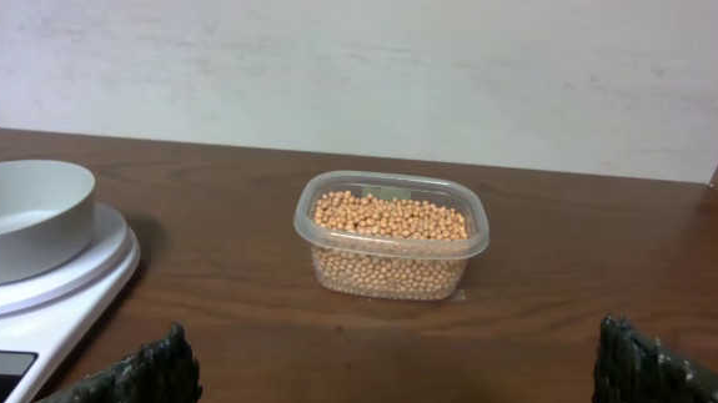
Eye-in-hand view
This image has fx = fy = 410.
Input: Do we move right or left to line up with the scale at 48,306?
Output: Left
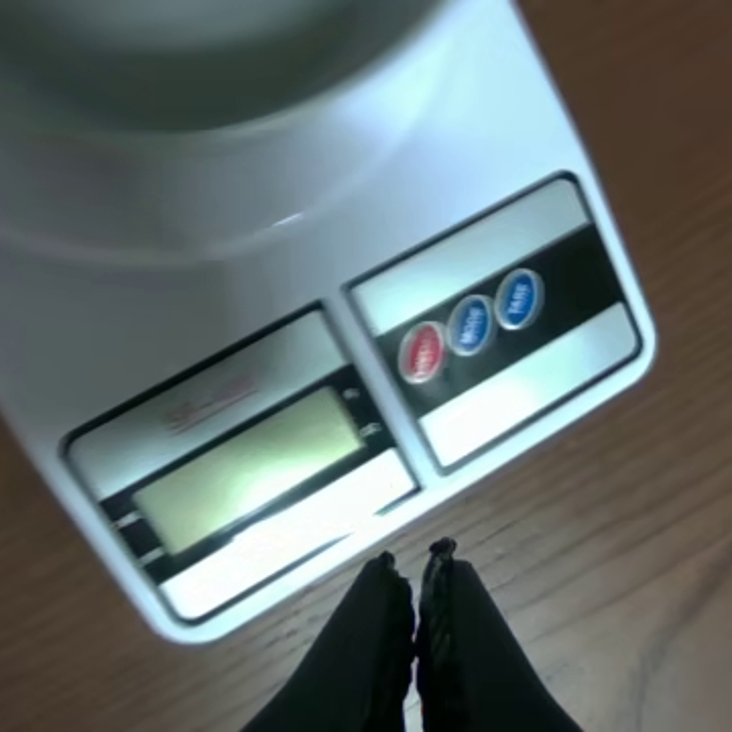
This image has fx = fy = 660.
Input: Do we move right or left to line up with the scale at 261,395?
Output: Left
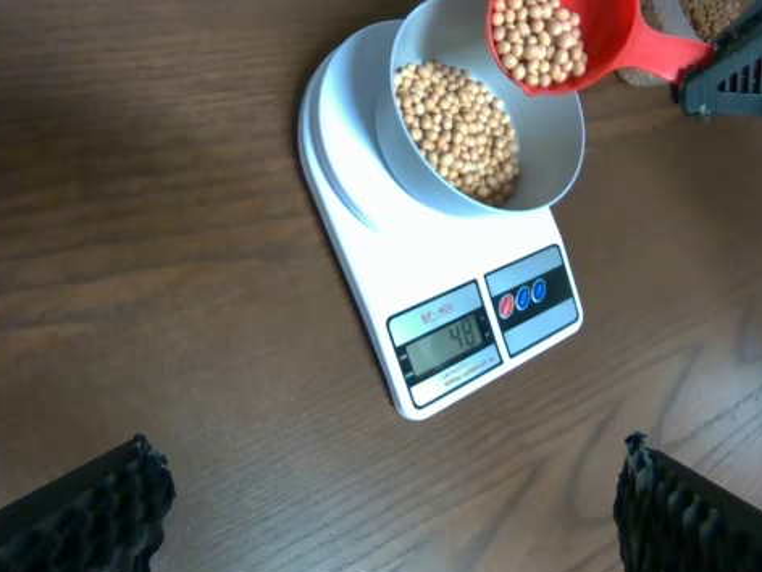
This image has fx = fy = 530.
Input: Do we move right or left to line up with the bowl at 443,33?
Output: Right
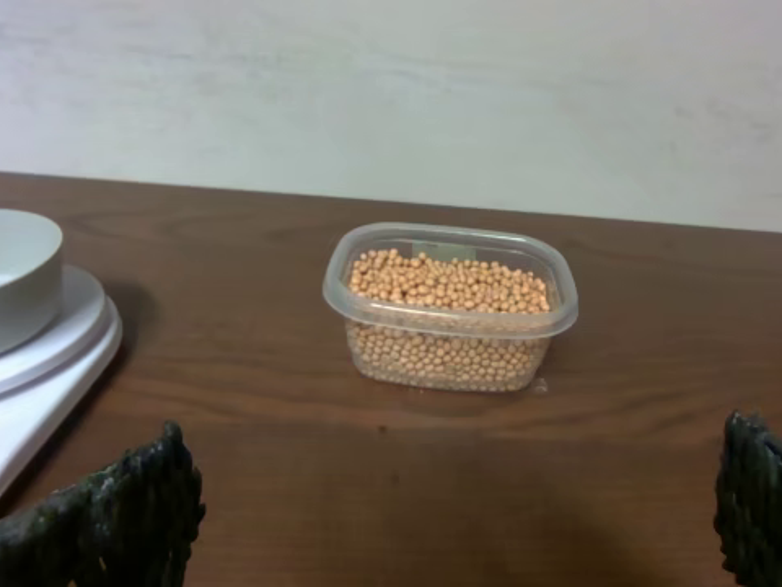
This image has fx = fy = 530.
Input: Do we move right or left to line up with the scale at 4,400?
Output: Left
